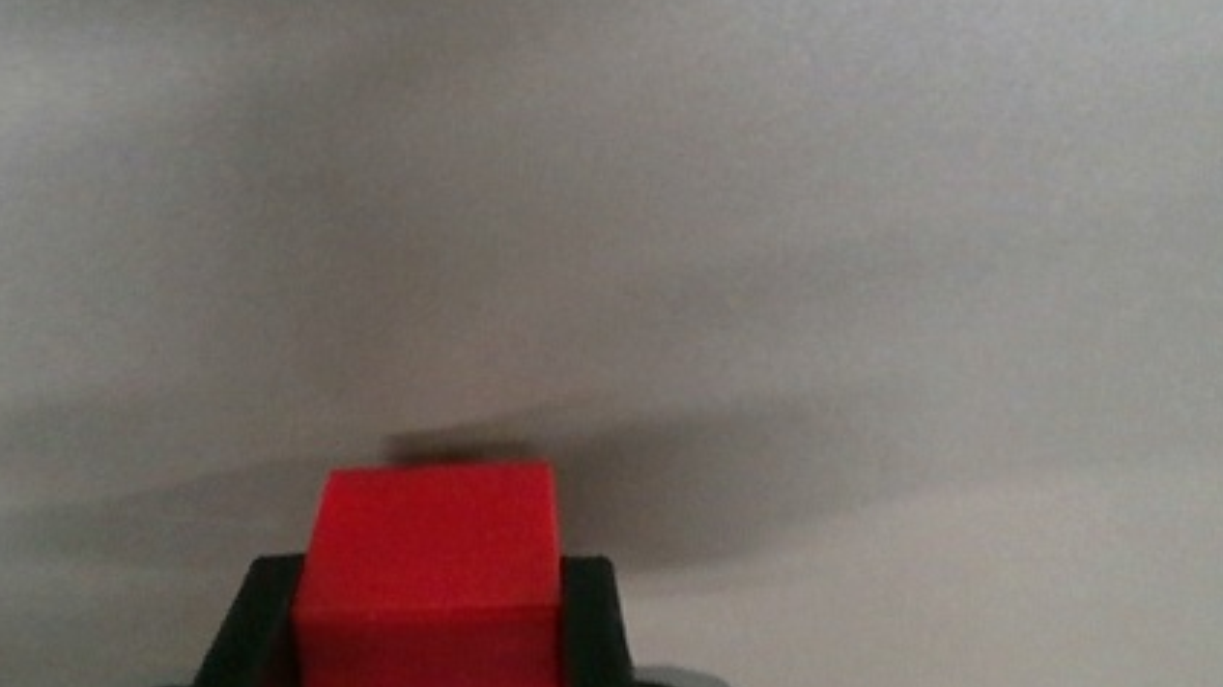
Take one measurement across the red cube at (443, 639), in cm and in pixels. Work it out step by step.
True span: about 3.3 cm
Opposite edges: (301, 647), (558, 634)
Span in pixels = sqrt((558 - 301)^2 + (647 - 634)^2) = 257 px
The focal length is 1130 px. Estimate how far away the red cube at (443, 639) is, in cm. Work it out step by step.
Depth = focal length * true span / span in pixels = 1130 * 3.3 / 257 = 14.5 cm
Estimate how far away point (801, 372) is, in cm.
17.9
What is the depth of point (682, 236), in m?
0.172
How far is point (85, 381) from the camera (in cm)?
17.9
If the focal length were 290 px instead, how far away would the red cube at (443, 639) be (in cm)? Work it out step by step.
Depth = focal length * true span / span in pixels = 290 * 3.3 / 257 = 3.7 cm
